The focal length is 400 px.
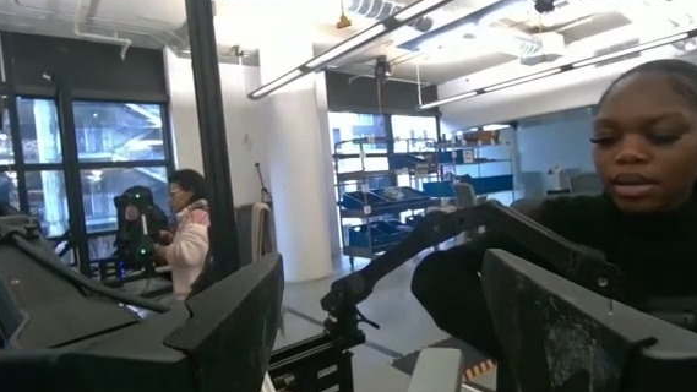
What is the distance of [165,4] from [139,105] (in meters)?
1.243

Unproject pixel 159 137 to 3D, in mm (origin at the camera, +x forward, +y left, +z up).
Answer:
(4446, 2111, 650)

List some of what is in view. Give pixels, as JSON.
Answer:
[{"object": "person", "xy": [643, 223]}]

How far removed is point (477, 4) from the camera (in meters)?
3.624

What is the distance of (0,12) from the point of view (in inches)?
145.20

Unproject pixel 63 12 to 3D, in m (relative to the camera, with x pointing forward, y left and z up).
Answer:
(3.742, 2.690, 1.725)

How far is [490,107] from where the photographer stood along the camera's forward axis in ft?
17.818

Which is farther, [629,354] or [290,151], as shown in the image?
[290,151]

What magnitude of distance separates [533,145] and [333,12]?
3100mm

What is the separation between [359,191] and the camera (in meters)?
5.017

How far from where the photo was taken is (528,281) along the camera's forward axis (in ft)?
0.276

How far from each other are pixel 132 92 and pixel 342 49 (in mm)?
2372

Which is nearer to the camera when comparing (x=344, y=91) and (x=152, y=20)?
(x=152, y=20)

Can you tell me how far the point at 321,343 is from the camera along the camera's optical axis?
2.687 feet

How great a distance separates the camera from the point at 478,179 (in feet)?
17.500

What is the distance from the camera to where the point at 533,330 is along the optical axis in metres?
0.082

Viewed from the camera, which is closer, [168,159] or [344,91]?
[168,159]

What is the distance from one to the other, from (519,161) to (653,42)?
6.162 ft
